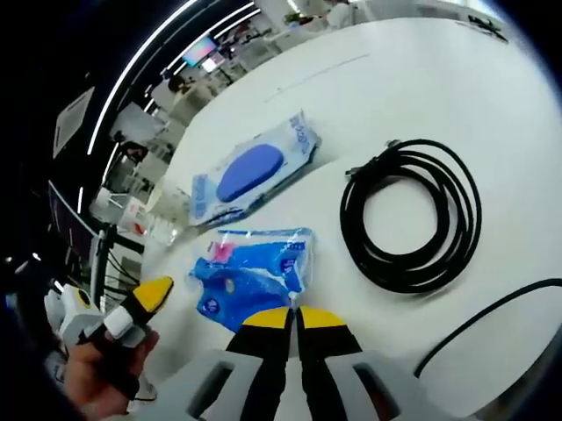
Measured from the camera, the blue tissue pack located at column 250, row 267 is 12.8 cm away.
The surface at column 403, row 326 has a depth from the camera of 9.5 cm.
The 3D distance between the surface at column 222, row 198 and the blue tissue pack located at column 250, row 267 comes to 14.7 cm.
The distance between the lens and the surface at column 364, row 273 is 11.6 cm.
